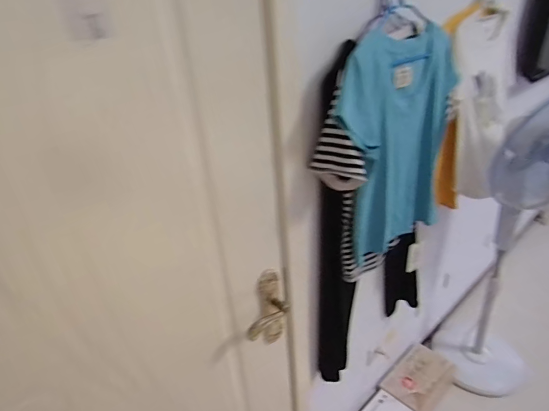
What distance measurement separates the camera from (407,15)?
2.834 feet

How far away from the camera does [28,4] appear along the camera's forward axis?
38.7cm

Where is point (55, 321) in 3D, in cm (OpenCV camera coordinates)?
(-31.0, 16.4, 49.4)

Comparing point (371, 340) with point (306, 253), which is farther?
point (371, 340)

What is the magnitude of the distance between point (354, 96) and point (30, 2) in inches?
20.53

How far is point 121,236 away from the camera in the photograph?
529 mm

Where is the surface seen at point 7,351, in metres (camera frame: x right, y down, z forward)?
(-0.349, 0.192, 0.453)

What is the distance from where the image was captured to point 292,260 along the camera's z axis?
2.743 ft

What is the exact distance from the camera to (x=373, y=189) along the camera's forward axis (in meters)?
0.865

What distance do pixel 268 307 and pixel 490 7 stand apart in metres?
1.381

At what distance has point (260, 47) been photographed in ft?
2.014

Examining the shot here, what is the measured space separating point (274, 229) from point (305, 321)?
1.181 ft

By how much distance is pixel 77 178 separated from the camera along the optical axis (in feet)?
1.547

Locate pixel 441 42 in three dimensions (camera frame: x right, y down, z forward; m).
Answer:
(0.420, -0.409, 0.918)

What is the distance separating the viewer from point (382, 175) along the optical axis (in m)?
0.853

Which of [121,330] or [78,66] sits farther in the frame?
[121,330]

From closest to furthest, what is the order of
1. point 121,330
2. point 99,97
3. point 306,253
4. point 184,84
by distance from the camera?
point 99,97
point 184,84
point 121,330
point 306,253

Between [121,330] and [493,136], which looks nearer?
[121,330]

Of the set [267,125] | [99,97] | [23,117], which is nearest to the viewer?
[23,117]

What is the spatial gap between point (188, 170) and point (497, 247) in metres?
1.456

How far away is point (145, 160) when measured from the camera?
0.525 metres

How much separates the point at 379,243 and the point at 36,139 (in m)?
0.791

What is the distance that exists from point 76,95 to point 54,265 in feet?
0.743
